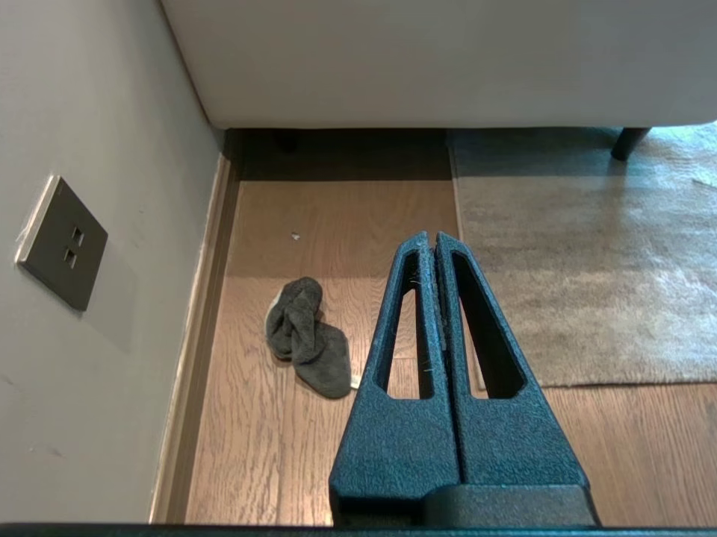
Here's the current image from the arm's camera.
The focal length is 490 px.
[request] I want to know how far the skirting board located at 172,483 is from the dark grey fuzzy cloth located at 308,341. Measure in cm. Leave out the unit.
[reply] 24.3
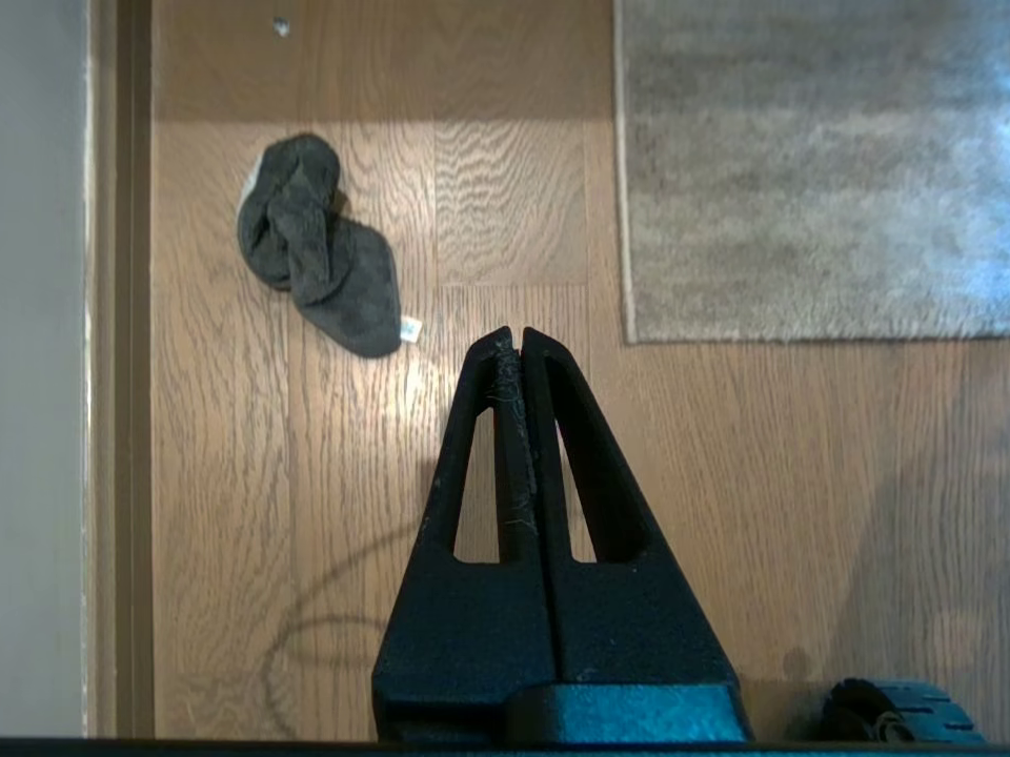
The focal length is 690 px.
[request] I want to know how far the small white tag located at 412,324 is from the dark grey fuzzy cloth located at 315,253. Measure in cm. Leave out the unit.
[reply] 10.9
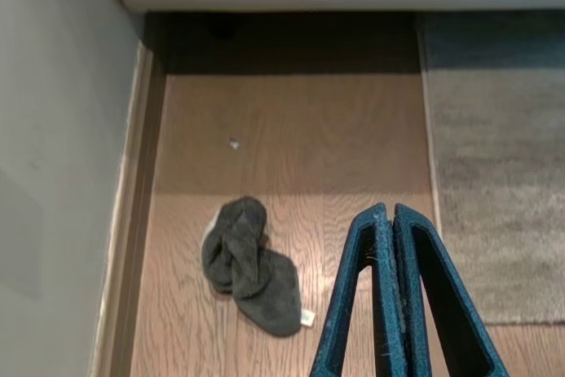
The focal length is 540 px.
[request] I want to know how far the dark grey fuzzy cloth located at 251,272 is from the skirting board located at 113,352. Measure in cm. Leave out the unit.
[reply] 18.5
